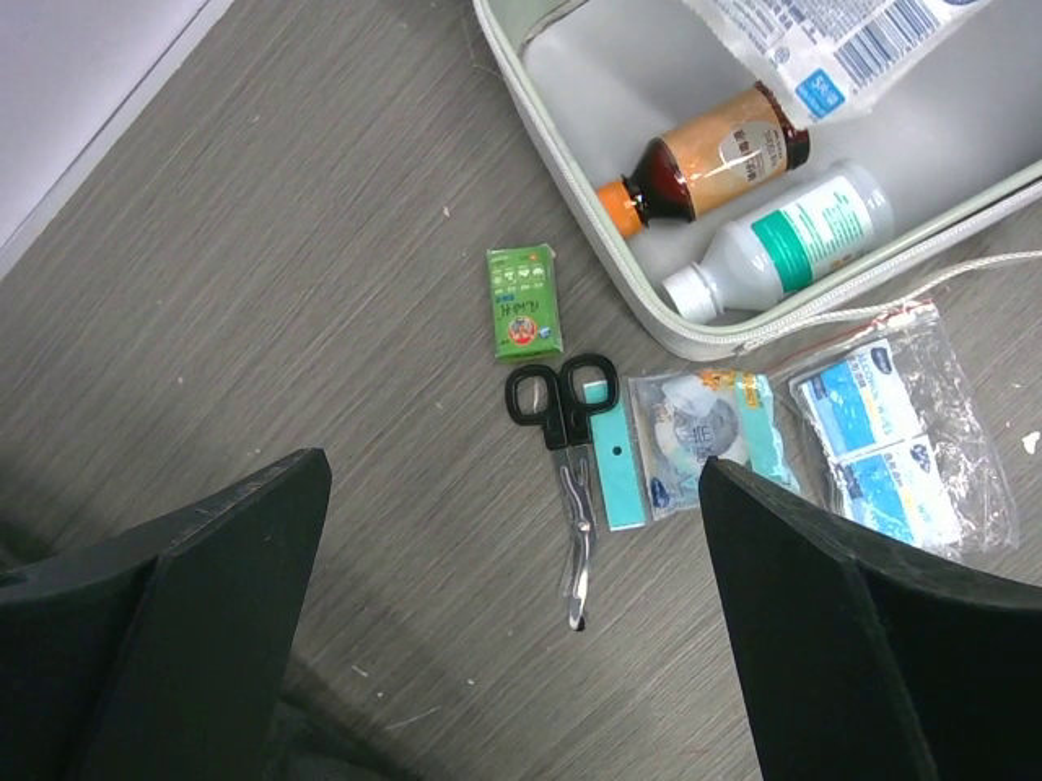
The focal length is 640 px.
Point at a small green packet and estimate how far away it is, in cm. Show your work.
Location: (526, 321)
Endpoints: (519, 248), (530, 358)
Size in the image = √((530 - 519)² + (358 - 248)²) = 111 px
Real size ≈ 5.9 cm
Distance from the camera = focal length · real size / size in the image = 640 · 5.9 / 111 = 34.0 cm
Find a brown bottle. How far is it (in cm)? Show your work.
Location: (692, 170)
Endpoints: (682, 126), (724, 203)
Size in the image = √((724 - 682)² + (203 - 126)²) = 88 px
Real size ≈ 4.1 cm
Distance from the camera = focal length · real size / size in the image = 640 · 4.1 / 88 = 29.8 cm
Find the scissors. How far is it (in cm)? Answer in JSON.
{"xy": [565, 415], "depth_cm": 34.7}
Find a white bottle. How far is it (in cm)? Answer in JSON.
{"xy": [766, 256], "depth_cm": 28.2}
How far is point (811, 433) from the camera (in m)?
0.31
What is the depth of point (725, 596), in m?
0.13
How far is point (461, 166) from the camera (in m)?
0.37
